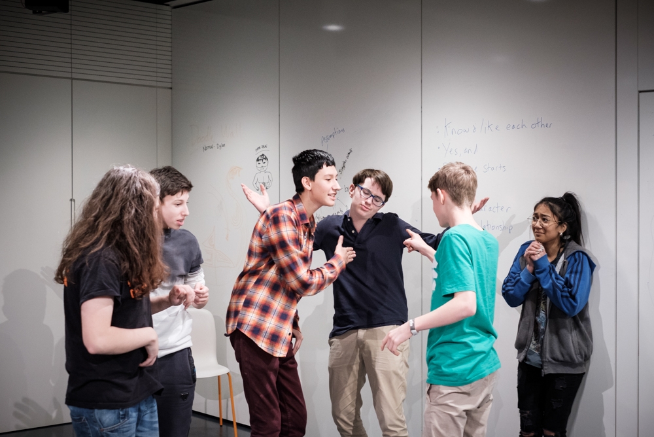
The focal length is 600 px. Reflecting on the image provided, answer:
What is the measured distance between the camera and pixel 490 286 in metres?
2.24

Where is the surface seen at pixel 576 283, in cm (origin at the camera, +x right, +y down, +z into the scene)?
(119, 31, 286)

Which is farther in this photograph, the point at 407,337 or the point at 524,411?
the point at 524,411

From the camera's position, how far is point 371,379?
3143 mm

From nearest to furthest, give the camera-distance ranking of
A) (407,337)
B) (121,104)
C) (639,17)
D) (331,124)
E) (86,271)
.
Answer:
(86,271)
(407,337)
(639,17)
(331,124)
(121,104)

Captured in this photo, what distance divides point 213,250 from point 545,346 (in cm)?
278

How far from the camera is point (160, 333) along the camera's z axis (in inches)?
101

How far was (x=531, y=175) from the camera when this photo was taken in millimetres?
3258

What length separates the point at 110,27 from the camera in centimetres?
490

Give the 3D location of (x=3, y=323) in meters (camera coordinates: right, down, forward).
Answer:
(-2.39, 0.78, 4.43)

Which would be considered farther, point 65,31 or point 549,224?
point 65,31

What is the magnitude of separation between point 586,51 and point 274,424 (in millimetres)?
2407

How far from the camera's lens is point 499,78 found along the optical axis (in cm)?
337

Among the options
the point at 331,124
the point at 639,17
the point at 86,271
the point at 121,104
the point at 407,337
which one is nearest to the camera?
the point at 86,271

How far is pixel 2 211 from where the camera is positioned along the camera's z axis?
4.45 metres

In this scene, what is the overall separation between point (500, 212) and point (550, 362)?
34.6 inches

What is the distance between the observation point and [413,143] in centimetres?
369

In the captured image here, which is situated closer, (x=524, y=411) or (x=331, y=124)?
(x=524, y=411)

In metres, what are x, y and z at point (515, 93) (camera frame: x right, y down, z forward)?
(1.04, -0.69, 3.32)

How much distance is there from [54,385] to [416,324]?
359cm

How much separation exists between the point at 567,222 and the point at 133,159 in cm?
349

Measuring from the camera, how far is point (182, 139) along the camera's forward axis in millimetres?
5078

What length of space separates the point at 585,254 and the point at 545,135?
694 mm
